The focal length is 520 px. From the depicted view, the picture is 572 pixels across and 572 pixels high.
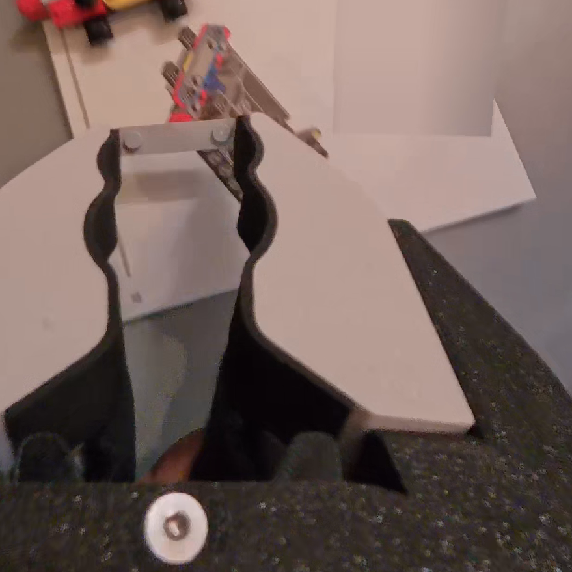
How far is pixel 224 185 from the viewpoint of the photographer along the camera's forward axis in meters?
0.158

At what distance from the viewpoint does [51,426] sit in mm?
69

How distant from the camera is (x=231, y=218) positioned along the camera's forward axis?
6.27 inches

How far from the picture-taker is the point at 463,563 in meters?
0.058

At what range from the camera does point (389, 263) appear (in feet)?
0.296

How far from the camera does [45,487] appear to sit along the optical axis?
0.183 feet

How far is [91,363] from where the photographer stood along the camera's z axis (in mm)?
70
